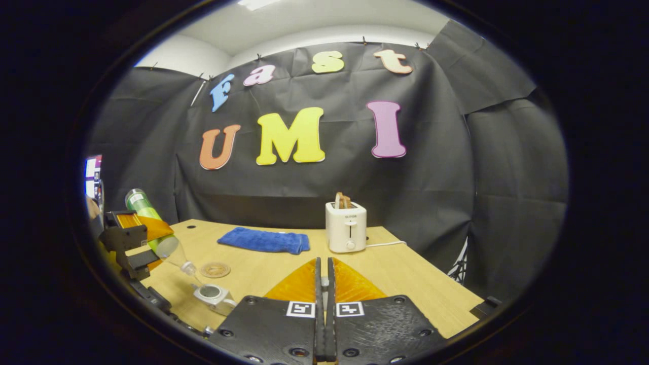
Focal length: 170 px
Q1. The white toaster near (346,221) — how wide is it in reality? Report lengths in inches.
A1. approx. 5.1 inches

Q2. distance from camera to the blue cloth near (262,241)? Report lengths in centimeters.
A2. approx. 60.7 centimeters

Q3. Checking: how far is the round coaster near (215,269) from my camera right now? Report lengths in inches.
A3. approx. 14.6 inches

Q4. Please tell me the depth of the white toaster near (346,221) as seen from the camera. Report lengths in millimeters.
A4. approx. 508 millimeters

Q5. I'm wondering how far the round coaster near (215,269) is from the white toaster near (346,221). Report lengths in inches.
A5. approx. 17.3 inches

